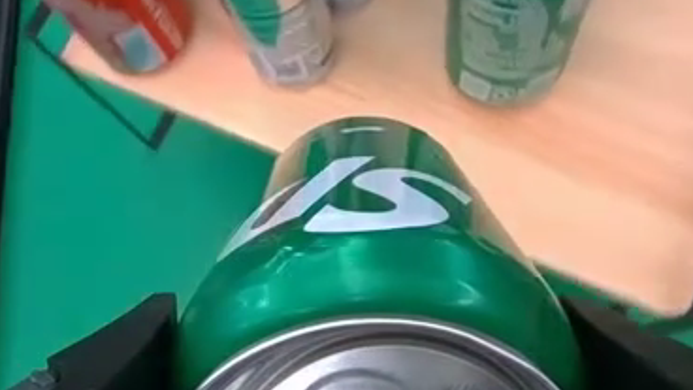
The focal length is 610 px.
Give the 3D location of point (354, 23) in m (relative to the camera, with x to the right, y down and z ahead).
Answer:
(0.004, -0.104, 0.379)

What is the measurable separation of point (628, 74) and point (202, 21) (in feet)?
0.83

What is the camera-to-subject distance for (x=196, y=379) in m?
0.08

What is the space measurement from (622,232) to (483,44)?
0.397 ft

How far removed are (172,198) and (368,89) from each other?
0.23 meters

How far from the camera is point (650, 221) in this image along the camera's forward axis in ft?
1.04

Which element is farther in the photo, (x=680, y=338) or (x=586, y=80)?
(x=680, y=338)

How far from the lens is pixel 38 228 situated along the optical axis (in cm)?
52.0

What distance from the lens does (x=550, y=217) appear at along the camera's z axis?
325mm

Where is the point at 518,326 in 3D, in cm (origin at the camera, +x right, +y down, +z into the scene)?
(2.2, 1.7, 8.0)

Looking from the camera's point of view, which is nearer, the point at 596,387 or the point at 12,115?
the point at 596,387

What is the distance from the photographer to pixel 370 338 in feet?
0.24

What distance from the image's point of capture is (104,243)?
1.663 feet

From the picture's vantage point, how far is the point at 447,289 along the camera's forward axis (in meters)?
0.08

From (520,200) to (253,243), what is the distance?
10.29 inches

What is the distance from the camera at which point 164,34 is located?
0.36 meters

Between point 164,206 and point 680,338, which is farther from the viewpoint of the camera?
point 164,206

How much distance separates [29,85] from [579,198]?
0.50 m

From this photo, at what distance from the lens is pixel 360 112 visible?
1.180ft

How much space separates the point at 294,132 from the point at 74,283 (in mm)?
267

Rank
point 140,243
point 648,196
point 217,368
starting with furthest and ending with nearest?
1. point 140,243
2. point 648,196
3. point 217,368

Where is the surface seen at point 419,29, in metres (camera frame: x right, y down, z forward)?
(0.042, -0.098, 0.372)

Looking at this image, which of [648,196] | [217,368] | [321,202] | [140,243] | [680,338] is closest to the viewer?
[217,368]
